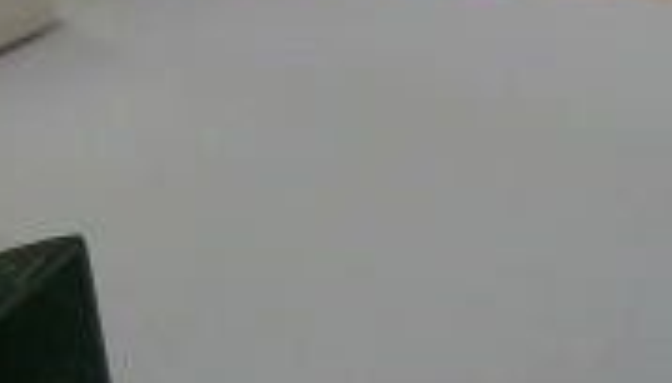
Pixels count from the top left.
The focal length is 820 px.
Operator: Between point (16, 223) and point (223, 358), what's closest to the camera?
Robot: Point (223, 358)
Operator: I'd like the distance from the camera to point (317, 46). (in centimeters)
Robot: 42.3 centimetres
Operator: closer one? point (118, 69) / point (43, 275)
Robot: Point (43, 275)
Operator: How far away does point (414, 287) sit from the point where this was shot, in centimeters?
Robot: 23.4 centimetres
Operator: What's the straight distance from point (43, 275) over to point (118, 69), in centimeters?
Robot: 36.8 centimetres
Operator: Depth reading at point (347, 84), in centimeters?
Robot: 37.5 centimetres
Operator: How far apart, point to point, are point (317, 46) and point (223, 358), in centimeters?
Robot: 23.3 centimetres
